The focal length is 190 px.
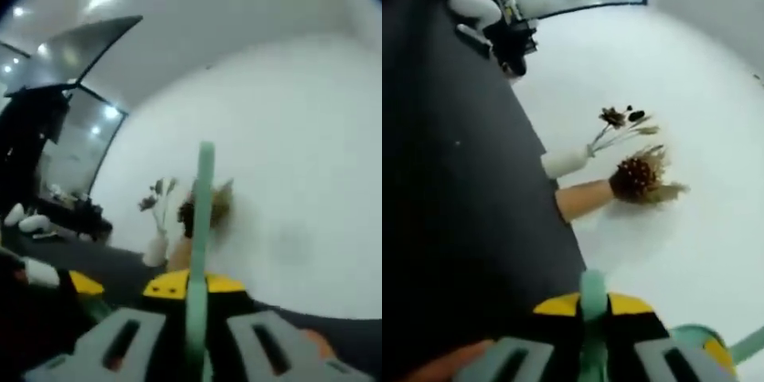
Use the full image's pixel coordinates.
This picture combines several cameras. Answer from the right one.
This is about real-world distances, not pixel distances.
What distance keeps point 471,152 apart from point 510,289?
0.12 m

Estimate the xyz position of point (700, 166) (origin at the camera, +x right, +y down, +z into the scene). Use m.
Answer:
(0.457, -0.095, 0.581)

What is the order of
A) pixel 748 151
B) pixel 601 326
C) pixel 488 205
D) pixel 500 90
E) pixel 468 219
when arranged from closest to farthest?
1. pixel 601 326
2. pixel 468 219
3. pixel 488 205
4. pixel 500 90
5. pixel 748 151

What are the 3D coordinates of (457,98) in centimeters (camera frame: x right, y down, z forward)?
(-10.9, -8.6, 13.9)

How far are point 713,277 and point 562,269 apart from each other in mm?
504

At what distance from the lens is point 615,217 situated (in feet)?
1.92

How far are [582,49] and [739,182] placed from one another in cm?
116.1

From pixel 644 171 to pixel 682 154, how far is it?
0.977 ft

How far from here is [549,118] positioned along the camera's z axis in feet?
2.61

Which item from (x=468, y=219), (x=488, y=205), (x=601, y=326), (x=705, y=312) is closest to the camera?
(x=601, y=326)

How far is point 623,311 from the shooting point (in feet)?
0.24

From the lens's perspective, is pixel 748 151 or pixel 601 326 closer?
pixel 601 326

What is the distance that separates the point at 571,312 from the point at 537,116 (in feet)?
2.79

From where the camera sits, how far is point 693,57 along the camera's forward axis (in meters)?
0.84

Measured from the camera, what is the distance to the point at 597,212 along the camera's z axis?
23.76 inches

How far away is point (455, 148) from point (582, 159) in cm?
39.9

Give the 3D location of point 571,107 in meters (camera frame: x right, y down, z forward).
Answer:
(-0.013, -0.370, 0.794)

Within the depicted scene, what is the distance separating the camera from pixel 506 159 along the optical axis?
0.23 m

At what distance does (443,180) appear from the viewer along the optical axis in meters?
0.10

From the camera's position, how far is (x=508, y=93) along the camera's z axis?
1.153ft

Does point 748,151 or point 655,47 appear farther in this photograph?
point 655,47

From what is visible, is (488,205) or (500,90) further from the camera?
(500,90)

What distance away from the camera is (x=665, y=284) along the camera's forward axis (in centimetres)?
47.5
